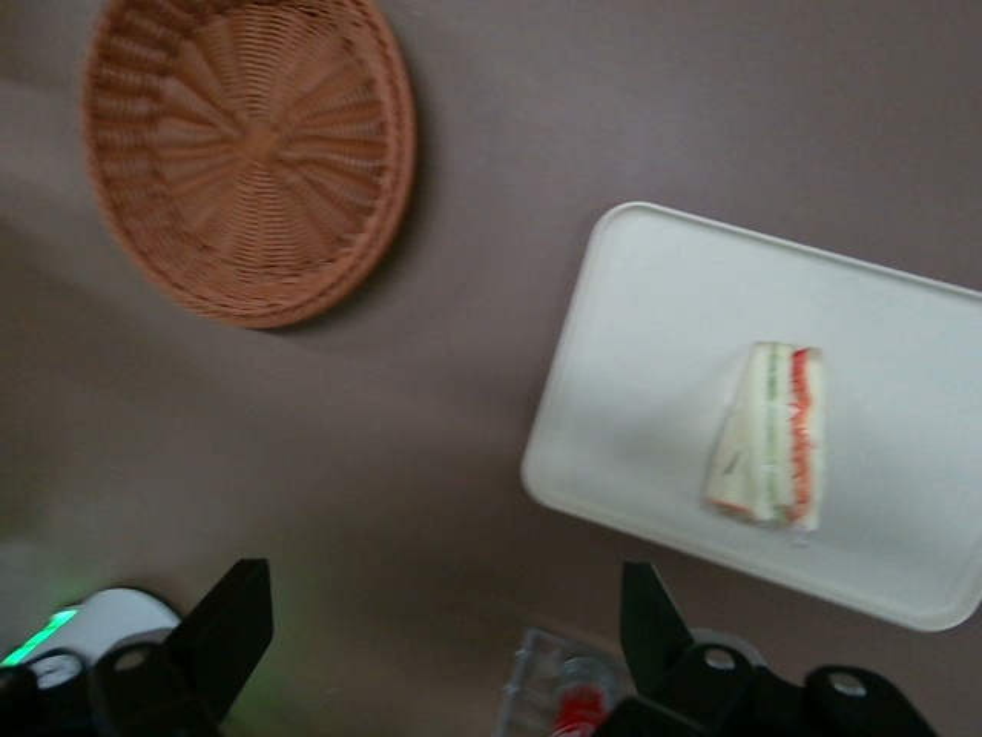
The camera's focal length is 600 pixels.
<question>if the hand moves 20cm straight ahead, does it still fall short of the sandwich at pixel (775, 438)
Don't guess: give "N/A" if it isn't shown.</question>
<answer>Yes</answer>
<question>Find the cream tray. Give the pixel, then the depth in cm. Don't guess: give "N/A" if it isn't shown.</question>
<answer>(660, 340), 48.1cm</answer>
